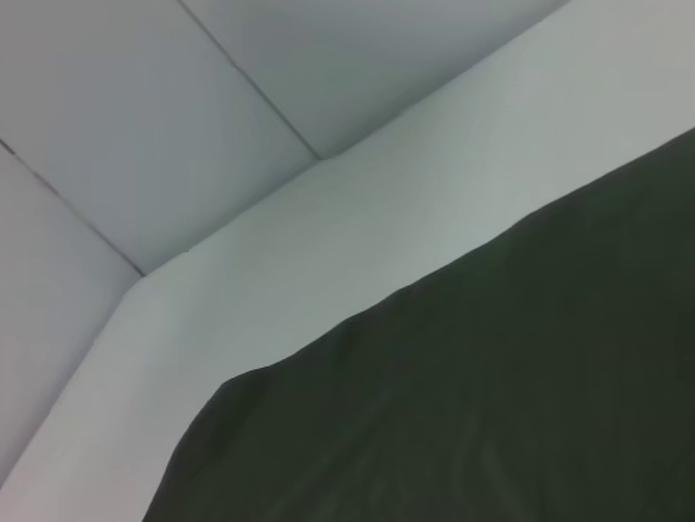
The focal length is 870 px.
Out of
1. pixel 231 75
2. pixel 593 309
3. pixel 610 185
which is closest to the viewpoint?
pixel 593 309

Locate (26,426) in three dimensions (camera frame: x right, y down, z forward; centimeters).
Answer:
(-40.1, 20.6, 110.1)

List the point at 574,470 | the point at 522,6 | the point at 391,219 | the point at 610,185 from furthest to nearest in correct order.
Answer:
the point at 522,6
the point at 391,219
the point at 610,185
the point at 574,470

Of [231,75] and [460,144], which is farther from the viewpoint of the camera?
[231,75]

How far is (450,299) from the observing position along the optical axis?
1.980 ft

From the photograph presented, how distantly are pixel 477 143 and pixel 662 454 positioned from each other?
441 millimetres

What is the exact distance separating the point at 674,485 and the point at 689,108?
0.973 feet

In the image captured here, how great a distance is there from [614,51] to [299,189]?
1.466 feet

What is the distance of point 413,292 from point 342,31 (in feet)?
1.390

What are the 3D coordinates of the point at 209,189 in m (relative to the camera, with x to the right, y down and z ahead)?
(-0.184, -0.095, 1.162)

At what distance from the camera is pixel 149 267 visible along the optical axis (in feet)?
4.231

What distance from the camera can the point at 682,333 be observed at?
0.425 meters

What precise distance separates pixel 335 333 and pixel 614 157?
249 mm

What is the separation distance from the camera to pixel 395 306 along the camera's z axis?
0.653 meters

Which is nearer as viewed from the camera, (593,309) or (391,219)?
(593,309)

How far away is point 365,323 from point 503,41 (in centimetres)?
41.1

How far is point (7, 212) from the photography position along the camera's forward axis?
1175 mm

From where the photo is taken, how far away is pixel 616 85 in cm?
67.2

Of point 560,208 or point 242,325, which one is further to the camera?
point 242,325

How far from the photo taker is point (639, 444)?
392 millimetres

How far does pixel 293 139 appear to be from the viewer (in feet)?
3.527

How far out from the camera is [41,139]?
1.181m

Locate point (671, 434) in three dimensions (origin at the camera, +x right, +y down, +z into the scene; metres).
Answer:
(0.140, 0.075, 0.385)
